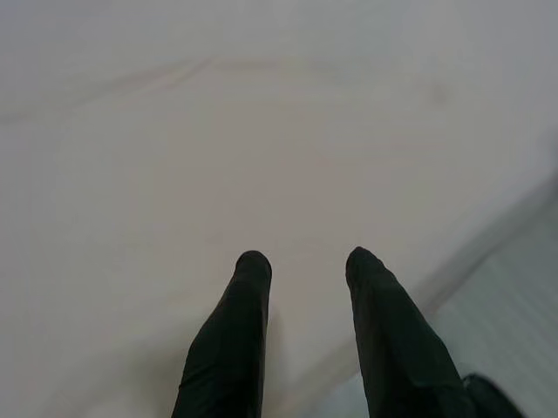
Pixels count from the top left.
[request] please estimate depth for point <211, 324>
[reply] 6.9 cm.
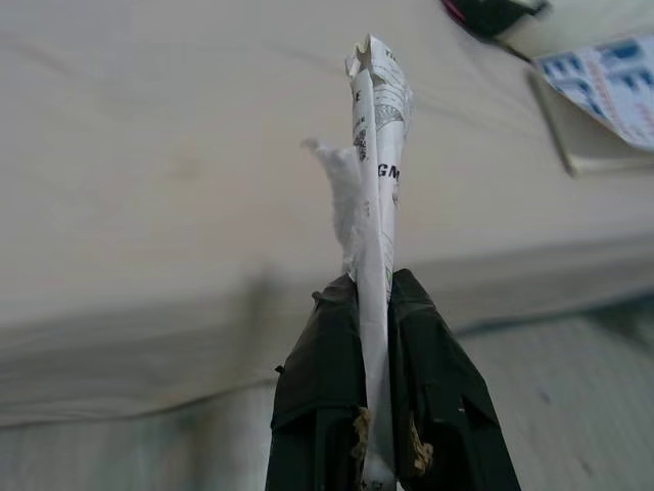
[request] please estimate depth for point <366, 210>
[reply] 9.6 cm.
